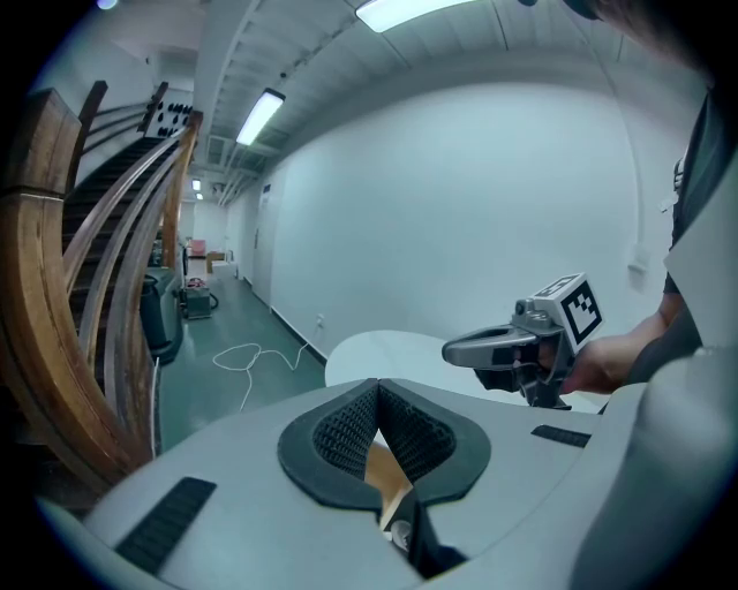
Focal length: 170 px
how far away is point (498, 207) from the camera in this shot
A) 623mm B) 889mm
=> A
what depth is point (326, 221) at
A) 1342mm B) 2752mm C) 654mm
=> A
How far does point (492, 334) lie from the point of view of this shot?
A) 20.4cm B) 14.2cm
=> A
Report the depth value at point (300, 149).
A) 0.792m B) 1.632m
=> B
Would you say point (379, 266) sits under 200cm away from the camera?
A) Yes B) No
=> A
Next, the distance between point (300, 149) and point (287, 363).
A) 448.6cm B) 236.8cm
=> B
